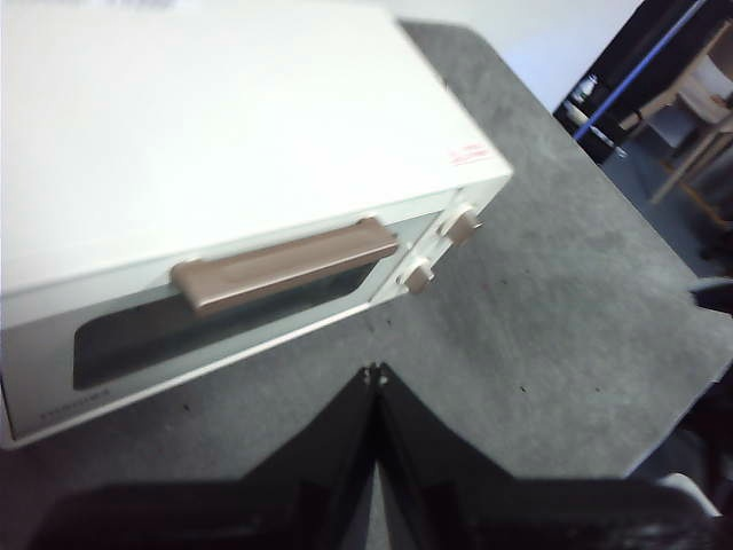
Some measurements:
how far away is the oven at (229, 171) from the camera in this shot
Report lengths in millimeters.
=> 288 millimetres.
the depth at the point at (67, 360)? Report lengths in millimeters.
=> 277 millimetres.
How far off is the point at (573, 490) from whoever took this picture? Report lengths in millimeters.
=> 55 millimetres.
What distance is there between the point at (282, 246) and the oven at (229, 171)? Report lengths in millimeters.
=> 51 millimetres.
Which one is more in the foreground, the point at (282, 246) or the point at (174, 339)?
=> The point at (282, 246).
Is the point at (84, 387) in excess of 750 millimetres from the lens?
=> No.
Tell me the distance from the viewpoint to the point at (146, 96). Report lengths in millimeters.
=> 292 millimetres.
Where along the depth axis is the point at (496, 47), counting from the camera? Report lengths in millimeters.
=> 1245 millimetres.
